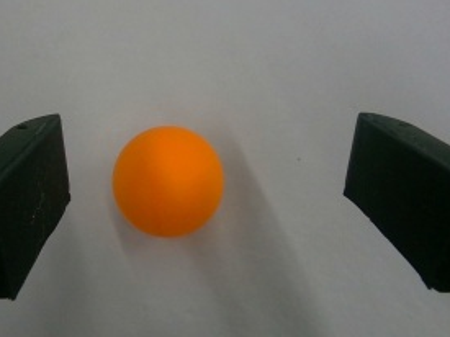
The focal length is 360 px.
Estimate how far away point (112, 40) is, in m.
0.170
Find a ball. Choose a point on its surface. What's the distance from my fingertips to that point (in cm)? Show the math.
Where the fingertips would meet: at (210, 167), depth ≈ 11.2 cm
Ball: at (167, 182), depth ≈ 11.5 cm
Ahead = object depth - fingertip depth = 11.5 - 11.2 = 0.3 cm
Right of the fingertips ≈ -1.4 cm
Down from the fingertips ≈ 0.5 cm
Distance = √(ahead² + right² + down²) = √(0.3² + (-1.4)² + 0.5²) = 1.5 cm
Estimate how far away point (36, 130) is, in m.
0.089
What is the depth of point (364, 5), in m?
0.175
